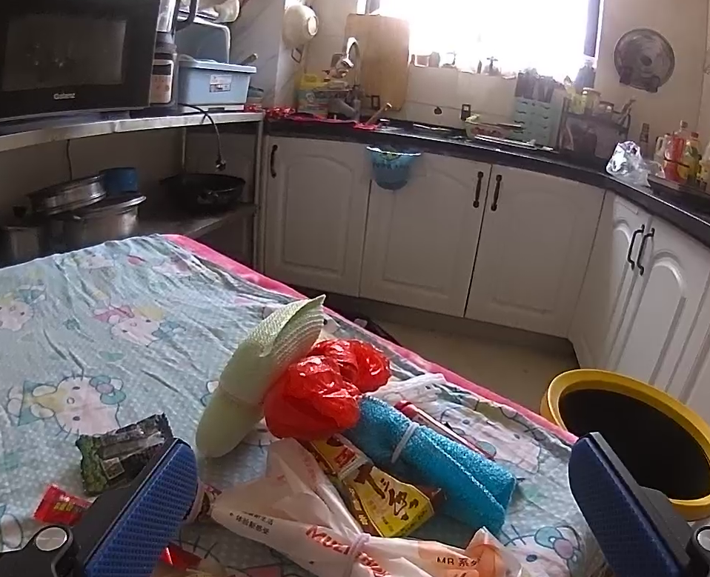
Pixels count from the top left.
What's the camera depth reading for the spot at 602,512, in m? 0.08
Depth check: which is nearer the camera, the spot at 256,15 or the spot at 313,70? spot at 256,15
How far is the spot at 640,157 from where the picture was taken, in m? 1.36
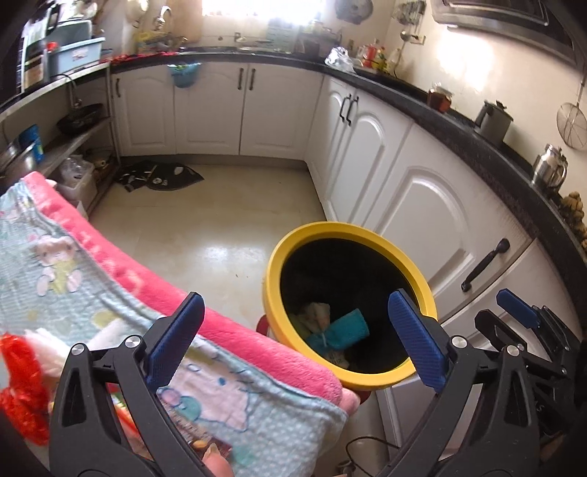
What's the camera depth reading for the spot at 277,333, in m? 0.22
Depth check: which is nearer the camera, the spot at 204,163 or the spot at 212,204? spot at 212,204
How far is the spot at 109,296 from where the picture was taken, in m? 0.17
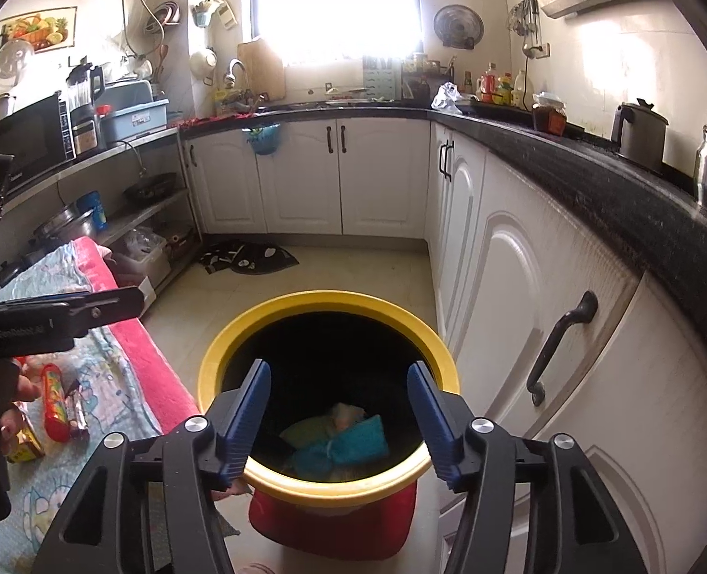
What's the camera depth reading for the spot at 457,419, in m? 0.08
Depth check: which is nearer the camera, the spot at 246,262 or the spot at 242,318? spot at 242,318
How far is the spot at 209,468 from where the picture was taken, in m? 0.06
